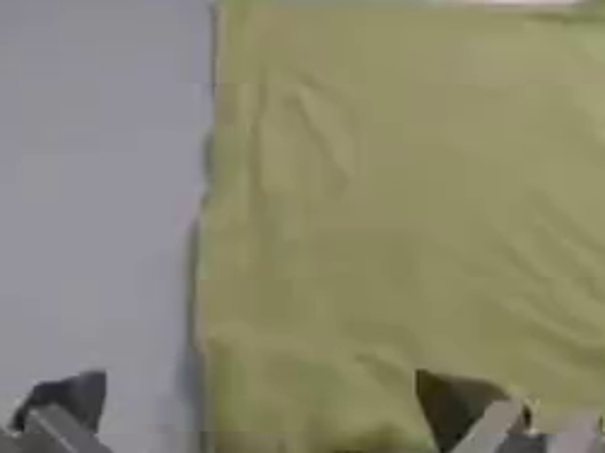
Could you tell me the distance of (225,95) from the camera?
0.42 metres

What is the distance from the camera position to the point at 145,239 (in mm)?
314

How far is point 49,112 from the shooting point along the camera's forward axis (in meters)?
0.40

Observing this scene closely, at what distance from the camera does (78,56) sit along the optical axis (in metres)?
0.47

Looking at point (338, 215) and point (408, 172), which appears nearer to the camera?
point (338, 215)

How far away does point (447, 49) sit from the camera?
500 millimetres

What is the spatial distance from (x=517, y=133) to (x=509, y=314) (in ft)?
0.48

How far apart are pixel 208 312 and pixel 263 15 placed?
12.22 inches

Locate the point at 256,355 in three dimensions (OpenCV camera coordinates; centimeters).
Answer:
(-1.5, 4.1, 25.7)

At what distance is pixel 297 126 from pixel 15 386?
20.4 cm

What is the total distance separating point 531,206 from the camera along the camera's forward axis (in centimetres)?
35.1

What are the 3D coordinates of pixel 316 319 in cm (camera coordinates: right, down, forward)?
(0.4, 3.1, 27.6)

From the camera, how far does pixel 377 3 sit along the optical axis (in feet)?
1.86

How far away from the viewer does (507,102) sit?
440mm

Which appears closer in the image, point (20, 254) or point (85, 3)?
point (20, 254)

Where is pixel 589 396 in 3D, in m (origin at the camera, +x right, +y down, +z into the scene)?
(0.087, 0.052, 0.257)

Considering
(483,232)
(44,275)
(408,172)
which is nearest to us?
(44,275)

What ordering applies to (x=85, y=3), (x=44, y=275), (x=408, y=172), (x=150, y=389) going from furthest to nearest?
(x=85, y=3)
(x=408, y=172)
(x=44, y=275)
(x=150, y=389)

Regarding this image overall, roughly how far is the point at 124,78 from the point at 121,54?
0.126 ft

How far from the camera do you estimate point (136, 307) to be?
0.28 meters

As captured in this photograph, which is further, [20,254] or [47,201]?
[47,201]

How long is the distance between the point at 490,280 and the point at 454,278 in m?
0.01

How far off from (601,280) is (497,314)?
0.05 meters
